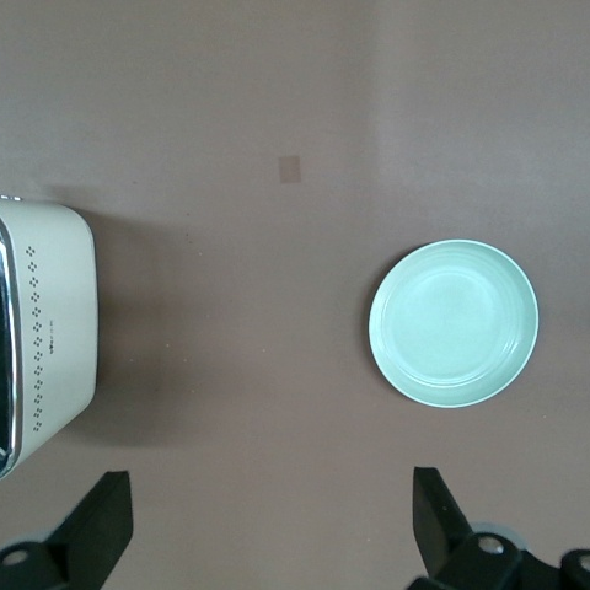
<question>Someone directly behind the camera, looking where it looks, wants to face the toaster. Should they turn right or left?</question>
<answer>left</answer>
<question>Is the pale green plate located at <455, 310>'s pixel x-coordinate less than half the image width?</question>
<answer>no</answer>
